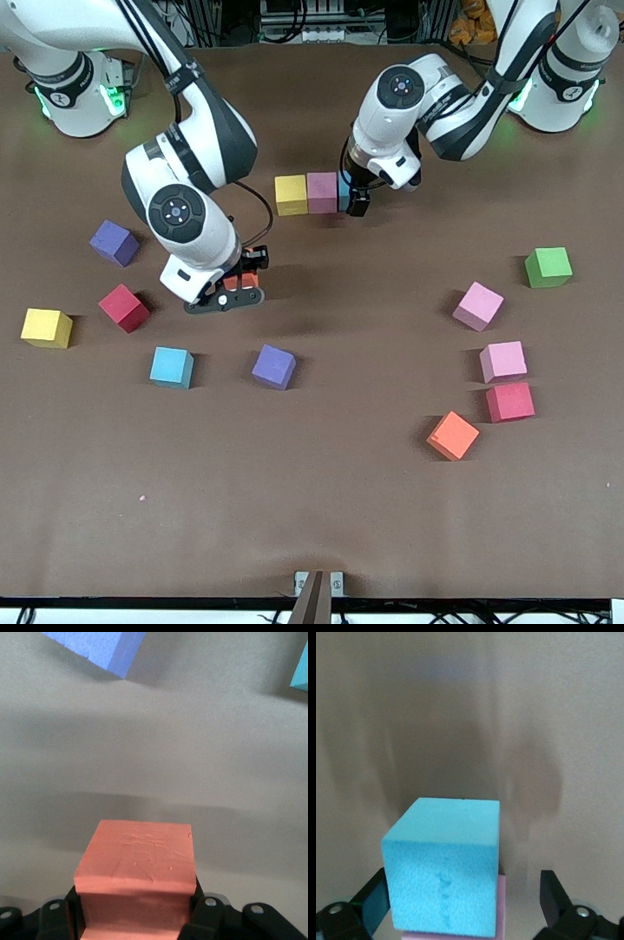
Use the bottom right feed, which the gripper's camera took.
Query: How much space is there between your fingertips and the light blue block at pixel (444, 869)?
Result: 4.8 cm
